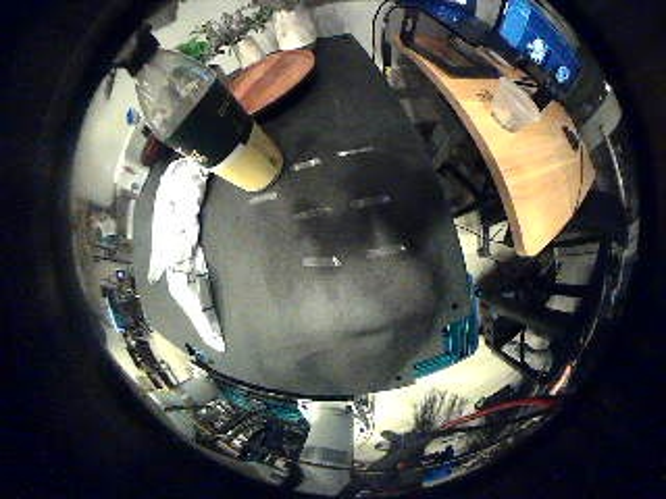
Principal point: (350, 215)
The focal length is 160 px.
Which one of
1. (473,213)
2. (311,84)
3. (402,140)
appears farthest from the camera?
(473,213)

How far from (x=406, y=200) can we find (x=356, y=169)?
7.8 centimetres

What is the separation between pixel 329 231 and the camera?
0.190m

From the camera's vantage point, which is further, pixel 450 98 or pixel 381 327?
pixel 450 98

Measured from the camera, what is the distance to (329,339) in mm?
160

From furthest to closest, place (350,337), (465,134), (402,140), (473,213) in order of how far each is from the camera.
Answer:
1. (473,213)
2. (465,134)
3. (402,140)
4. (350,337)

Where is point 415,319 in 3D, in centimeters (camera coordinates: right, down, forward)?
(7.3, 13.2, 16.0)

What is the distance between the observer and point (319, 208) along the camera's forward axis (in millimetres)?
197

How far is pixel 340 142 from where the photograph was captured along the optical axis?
0.217m

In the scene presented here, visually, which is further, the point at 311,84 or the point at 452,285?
the point at 311,84

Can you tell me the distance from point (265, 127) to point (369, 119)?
18.7cm

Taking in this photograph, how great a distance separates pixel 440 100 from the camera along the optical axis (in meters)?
0.388

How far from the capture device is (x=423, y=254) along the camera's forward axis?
17.7 centimetres

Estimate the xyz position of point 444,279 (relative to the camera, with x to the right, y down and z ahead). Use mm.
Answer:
(111, 85, 168)

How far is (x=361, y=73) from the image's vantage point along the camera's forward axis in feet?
0.839

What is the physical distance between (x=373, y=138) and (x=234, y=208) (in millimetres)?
242

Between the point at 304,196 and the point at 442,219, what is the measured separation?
0.599 feet

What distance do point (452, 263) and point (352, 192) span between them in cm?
15.8

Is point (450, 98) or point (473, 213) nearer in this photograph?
point (450, 98)

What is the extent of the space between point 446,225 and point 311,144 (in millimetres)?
223

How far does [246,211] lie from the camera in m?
0.205

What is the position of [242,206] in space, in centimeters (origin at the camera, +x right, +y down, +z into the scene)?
(-17.4, -0.8, 20.7)

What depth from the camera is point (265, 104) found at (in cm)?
20.0
